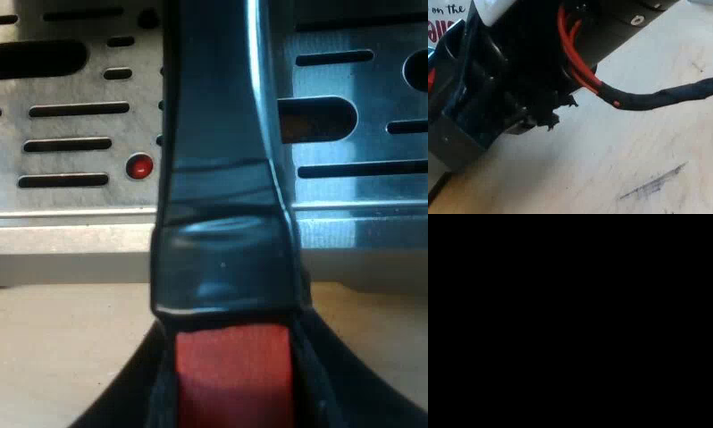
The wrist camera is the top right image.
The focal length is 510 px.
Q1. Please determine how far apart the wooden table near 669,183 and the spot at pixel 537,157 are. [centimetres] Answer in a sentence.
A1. In the real scene, the wooden table near 669,183 and the spot at pixel 537,157 are separated by 11.1 cm, point to point.

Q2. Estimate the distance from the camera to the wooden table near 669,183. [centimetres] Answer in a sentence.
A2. The distance between the lens and the wooden table near 669,183 is 40.2 cm.

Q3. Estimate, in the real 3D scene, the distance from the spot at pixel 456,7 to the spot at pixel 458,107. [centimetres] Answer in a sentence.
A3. In the real scene, the spot at pixel 456,7 and the spot at pixel 458,107 are separated by 22.9 cm, point to point.

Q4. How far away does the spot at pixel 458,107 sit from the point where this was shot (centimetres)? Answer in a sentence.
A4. In camera coordinates, the spot at pixel 458,107 has a depth of 24.7 cm.

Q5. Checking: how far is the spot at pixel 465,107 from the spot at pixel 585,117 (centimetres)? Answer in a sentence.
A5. The spot at pixel 465,107 and the spot at pixel 585,117 are 22.1 cm apart.

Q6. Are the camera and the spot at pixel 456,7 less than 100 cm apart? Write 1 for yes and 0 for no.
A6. 1

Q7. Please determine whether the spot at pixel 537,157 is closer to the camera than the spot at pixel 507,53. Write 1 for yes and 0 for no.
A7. 0

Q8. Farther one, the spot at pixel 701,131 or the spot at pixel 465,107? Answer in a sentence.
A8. In terms of distance to the camera, between the spot at pixel 701,131 and the spot at pixel 465,107 the larger belongs to the spot at pixel 701,131.

